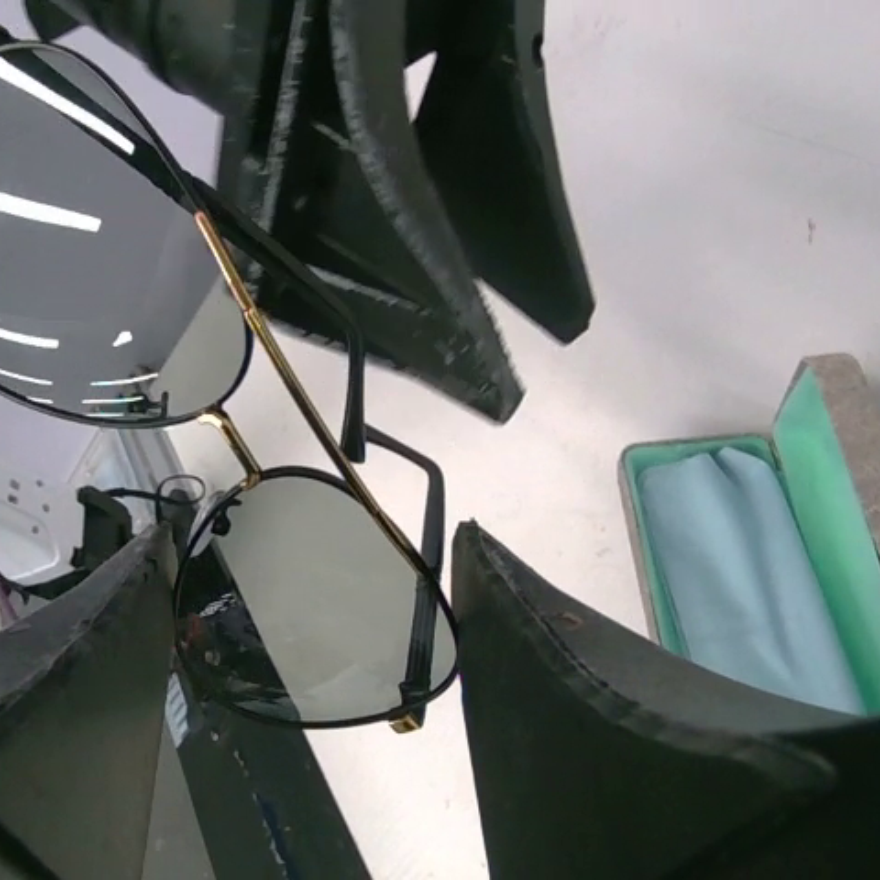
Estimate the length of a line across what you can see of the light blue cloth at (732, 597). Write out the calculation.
Actual size ~ 5.6 cm
Opposite edges: (675, 619), (811, 569)
Apparent size = sqrt((811 - 675)**2 + (619 - 569)**2) = 145 px
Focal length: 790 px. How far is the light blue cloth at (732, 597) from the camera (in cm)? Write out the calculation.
Distance = focal length * actual size / apparent size = 790 * 5.6 / 145 = 30.5 cm
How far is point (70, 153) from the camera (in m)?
0.14
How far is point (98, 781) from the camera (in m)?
0.09
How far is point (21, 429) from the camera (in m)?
0.91
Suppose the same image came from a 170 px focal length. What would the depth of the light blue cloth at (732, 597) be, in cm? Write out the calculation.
Distance = focal length * actual size / apparent size = 170 * 5.6 / 145 = 6.6 cm
